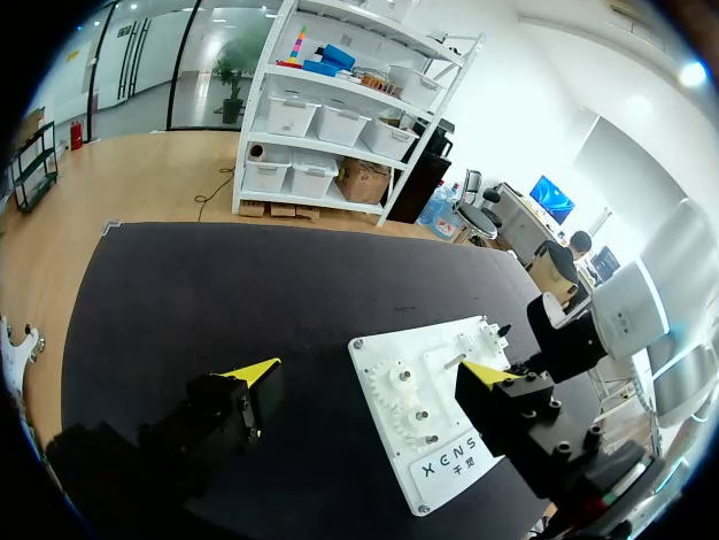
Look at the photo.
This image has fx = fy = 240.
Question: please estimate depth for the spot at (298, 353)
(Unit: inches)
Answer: It's 10.4 inches away.

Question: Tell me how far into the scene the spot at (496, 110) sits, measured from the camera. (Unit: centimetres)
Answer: About 177.0 centimetres.

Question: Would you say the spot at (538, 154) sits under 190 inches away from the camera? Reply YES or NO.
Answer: YES

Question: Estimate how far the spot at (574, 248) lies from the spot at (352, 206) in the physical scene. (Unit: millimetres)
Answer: Just about 2395 millimetres.

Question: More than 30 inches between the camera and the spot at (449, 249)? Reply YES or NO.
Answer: NO

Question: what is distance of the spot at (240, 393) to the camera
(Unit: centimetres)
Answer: Approximately 6.7 centimetres.

